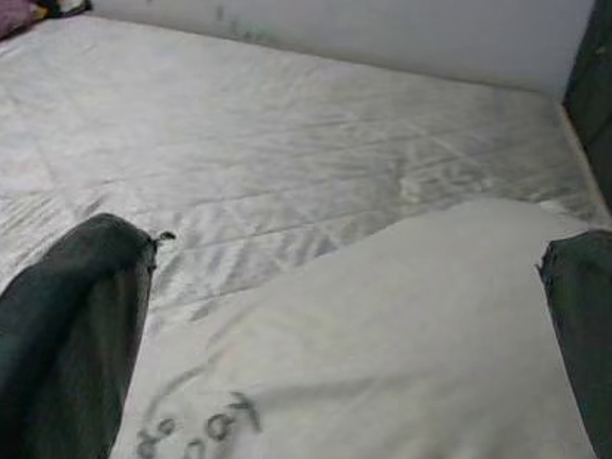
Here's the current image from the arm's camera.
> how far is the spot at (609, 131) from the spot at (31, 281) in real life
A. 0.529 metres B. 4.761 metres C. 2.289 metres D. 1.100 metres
D
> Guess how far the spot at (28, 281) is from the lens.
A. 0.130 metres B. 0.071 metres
B
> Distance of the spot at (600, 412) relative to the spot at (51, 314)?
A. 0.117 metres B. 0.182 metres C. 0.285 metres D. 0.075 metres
D
